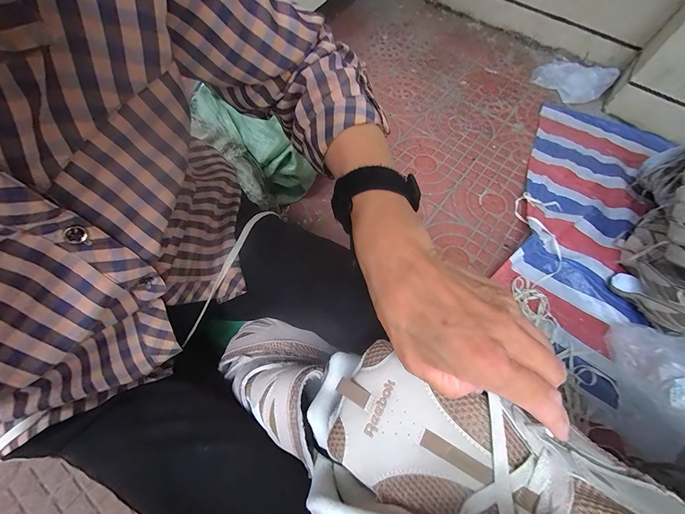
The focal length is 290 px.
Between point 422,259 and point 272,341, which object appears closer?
point 422,259

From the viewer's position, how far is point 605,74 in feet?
3.315

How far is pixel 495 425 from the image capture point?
0.584ft

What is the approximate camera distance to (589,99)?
1.015m

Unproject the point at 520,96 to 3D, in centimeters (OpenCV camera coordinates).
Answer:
(65.9, -59.5, 107.6)

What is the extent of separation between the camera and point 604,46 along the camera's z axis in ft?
3.374

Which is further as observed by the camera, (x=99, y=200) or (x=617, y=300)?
(x=617, y=300)

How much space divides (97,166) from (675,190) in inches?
38.87

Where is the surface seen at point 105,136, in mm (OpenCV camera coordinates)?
(-149, -76, 183)

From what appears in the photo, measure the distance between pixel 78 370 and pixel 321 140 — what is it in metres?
0.293

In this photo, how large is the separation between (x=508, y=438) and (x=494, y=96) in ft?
4.146

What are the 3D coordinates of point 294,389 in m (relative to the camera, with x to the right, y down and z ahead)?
(-0.041, 0.114, 0.249)

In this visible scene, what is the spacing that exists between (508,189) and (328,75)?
0.877 meters

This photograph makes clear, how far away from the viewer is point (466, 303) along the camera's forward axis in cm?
16.3

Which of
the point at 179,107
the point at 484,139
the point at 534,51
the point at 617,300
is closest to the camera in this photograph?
the point at 179,107

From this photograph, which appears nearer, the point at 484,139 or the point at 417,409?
the point at 417,409

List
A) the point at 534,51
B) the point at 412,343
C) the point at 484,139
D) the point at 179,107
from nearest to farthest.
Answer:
1. the point at 412,343
2. the point at 179,107
3. the point at 484,139
4. the point at 534,51

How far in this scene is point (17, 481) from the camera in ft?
1.851

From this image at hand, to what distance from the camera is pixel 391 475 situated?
0.183 metres

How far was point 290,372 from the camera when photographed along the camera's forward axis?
0.270m

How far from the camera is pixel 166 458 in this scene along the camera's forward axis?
23.4 cm

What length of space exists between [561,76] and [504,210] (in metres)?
0.635
